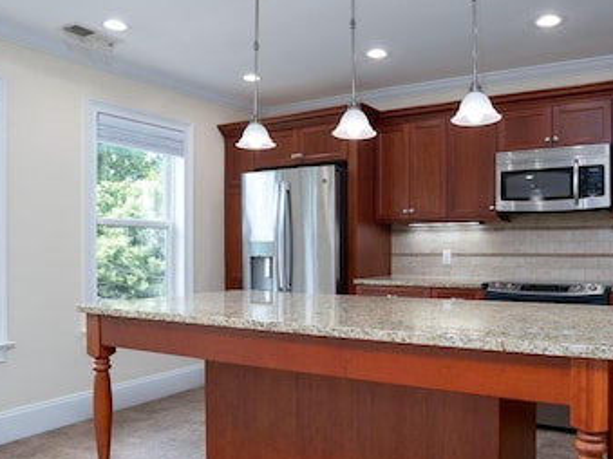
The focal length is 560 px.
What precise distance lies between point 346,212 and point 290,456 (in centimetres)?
221

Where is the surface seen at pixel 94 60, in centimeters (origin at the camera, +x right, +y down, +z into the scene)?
(-142, -115, 401)

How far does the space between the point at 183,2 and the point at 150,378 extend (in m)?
2.71

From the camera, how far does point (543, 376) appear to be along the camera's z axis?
140cm

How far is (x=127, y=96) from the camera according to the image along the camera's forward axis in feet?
13.9

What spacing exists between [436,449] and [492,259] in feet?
8.16

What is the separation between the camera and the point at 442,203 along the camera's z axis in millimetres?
4103

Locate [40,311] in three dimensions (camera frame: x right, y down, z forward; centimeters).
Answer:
(-166, 53, 370)

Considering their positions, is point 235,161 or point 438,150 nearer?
point 438,150

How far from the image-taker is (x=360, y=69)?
415cm

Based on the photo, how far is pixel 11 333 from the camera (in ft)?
11.6

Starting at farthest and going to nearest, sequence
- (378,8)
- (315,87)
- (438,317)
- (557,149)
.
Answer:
(315,87) → (557,149) → (378,8) → (438,317)

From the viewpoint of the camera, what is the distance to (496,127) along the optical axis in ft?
12.7

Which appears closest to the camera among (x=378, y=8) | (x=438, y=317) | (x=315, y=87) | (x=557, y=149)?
(x=438, y=317)

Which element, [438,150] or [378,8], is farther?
[438,150]

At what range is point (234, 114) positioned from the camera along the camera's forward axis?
5.14m

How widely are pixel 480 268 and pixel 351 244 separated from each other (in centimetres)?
102

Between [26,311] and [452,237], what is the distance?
119 inches

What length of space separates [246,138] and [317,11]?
961 mm

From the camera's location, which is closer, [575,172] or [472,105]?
[472,105]

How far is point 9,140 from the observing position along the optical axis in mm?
3566

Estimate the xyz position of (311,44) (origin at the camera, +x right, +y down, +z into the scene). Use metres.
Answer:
(0.05, -1.20, 3.66)

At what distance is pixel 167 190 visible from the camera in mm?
4652
